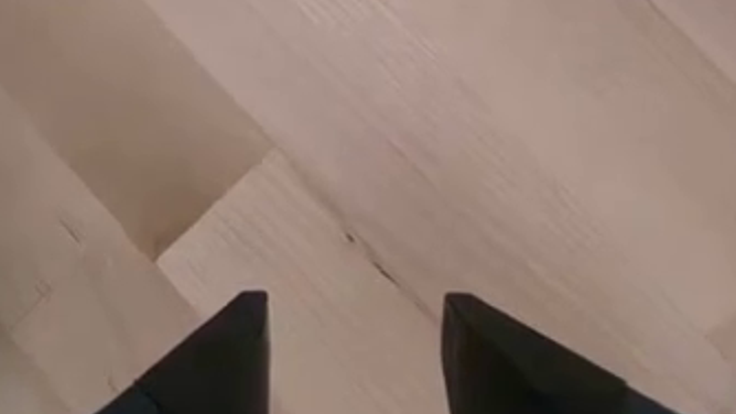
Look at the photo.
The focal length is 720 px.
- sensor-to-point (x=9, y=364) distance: 19.3 centimetres.
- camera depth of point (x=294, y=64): 18.7 centimetres.
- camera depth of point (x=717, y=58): 18.2 centimetres.
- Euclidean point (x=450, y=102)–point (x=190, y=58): 7.0 centimetres.
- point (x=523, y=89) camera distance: 18.4 centimetres.
